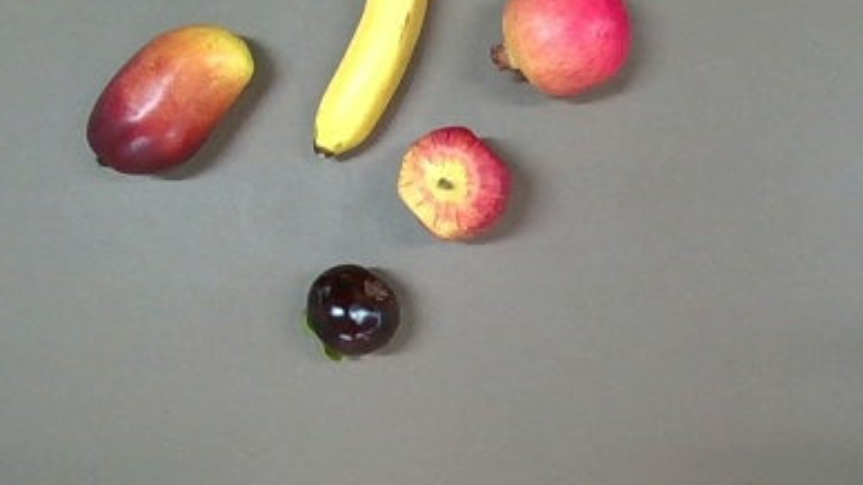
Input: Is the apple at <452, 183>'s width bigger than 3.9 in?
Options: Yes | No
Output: No
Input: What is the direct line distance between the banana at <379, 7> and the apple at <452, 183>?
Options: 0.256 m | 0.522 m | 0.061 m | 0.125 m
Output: 0.125 m
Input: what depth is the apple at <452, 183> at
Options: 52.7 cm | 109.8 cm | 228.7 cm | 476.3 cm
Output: 52.7 cm
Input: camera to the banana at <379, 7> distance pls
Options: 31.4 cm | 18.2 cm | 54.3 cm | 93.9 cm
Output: 54.3 cm
